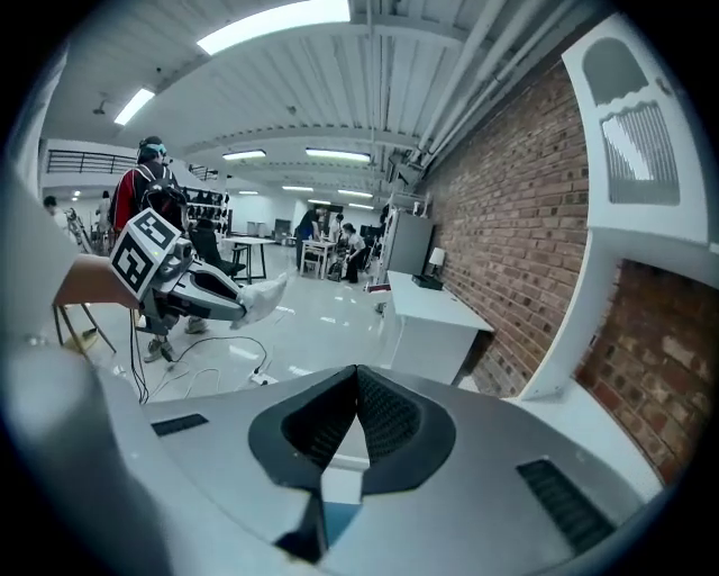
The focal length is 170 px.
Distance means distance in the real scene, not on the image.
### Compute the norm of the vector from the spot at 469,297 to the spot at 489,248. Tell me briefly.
Best guess: 41 cm.

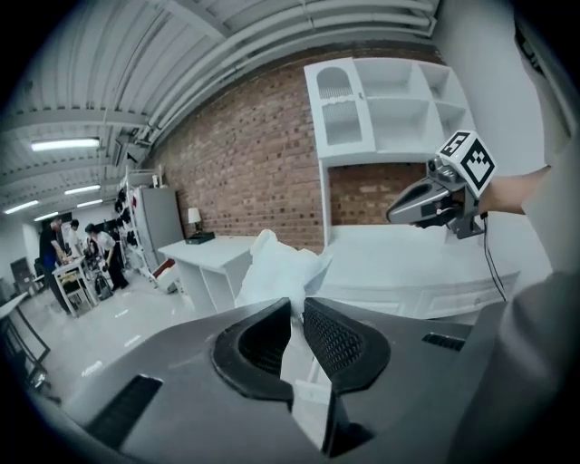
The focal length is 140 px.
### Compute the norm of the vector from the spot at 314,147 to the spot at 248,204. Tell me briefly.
Best guess: 79 cm.

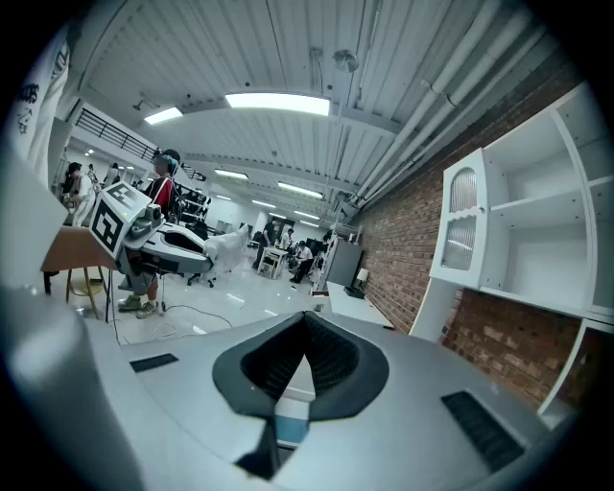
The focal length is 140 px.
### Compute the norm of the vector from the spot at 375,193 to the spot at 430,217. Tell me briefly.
Best guess: 144 cm.

